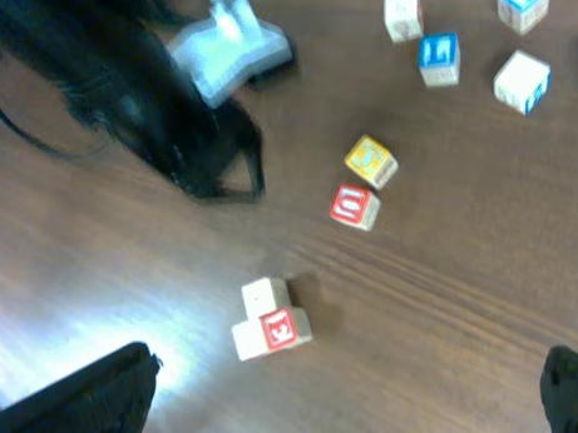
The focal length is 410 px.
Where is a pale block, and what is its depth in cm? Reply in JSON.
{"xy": [523, 75], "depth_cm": 32.0}
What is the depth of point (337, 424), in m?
0.345
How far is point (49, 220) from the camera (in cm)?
55.2
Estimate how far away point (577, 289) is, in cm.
30.1
